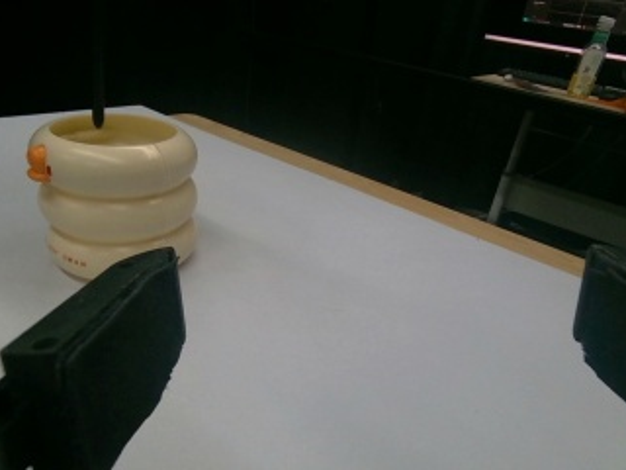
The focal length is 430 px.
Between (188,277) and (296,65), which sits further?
(296,65)

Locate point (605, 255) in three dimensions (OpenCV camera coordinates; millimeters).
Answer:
(56, 4, 77)

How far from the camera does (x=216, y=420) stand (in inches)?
8.73

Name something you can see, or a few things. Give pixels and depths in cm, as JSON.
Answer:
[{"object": "bottle", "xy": [589, 57], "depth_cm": 113.5}, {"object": "holder", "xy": [112, 192], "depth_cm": 27.4}]

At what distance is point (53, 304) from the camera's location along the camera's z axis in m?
0.285

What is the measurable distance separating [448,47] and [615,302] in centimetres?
181.7

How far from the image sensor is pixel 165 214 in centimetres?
29.7

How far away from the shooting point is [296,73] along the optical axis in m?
1.878

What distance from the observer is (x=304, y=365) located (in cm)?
26.2

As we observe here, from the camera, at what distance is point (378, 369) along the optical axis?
0.871ft

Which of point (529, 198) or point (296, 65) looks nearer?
point (529, 198)

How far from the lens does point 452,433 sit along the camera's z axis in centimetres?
22.9

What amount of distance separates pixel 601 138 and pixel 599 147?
3.7 cm

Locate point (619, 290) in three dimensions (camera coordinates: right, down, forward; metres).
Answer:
(0.056, 0.010, 0.073)

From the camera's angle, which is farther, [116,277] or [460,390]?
[460,390]

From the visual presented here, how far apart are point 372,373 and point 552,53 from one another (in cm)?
164.8

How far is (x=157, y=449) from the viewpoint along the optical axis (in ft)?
0.672

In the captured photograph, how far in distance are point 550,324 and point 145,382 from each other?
0.338 metres
